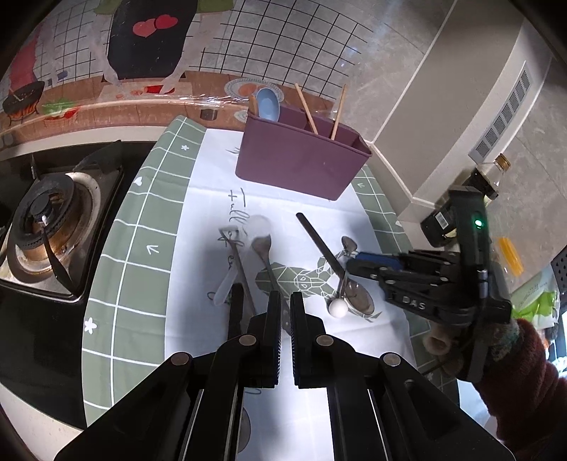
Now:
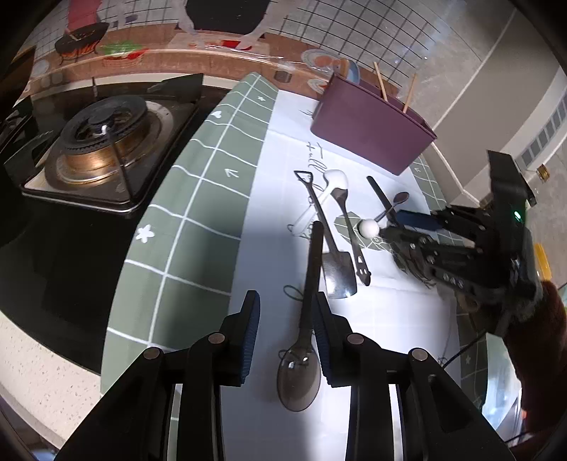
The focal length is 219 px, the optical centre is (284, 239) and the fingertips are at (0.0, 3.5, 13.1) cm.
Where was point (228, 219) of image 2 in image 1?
[152, 299]
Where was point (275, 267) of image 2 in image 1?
[199, 338]
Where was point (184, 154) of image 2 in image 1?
[109, 239]
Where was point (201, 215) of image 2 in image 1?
[130, 299]
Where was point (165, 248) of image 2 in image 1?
[107, 335]
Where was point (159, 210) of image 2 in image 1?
[96, 302]
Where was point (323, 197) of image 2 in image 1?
[243, 253]
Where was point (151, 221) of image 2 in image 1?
[92, 314]
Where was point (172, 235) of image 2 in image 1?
[110, 323]
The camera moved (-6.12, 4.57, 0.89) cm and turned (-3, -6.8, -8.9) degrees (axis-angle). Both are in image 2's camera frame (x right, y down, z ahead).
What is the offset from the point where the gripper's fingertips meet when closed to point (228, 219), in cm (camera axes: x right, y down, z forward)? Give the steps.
Match in image 1: (152, 299)
Lens distortion: too large to triangulate
Depth ≈ 18.0 cm
Right of the camera ≈ -4.8 cm
Down from the camera ≈ -1.7 cm
Offset = (right, down, depth) - fingertips = (-4.8, -1.7, 18.0) - (0.0, 3.5, 13.1) = (-4.8, -5.2, 4.9) cm
Between the fingers? no
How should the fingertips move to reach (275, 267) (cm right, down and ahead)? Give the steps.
Match in image 1: (199, 338)
Lens distortion: too large to triangulate
Depth ≈ 17.7 cm
Right of the camera = (x - centre x) · depth / focal length = (275 - 284) · 17.7 / 219 = -0.7 cm
Down from the camera = (y - centre y) · depth / focal length = (267 - 239) · 17.7 / 219 = 2.3 cm
Offset = (right, down, depth) - fingertips = (-0.7, 2.3, 17.7) - (0.0, 3.5, 13.1) = (-0.7, -1.2, 4.6) cm
Between the fingers? no
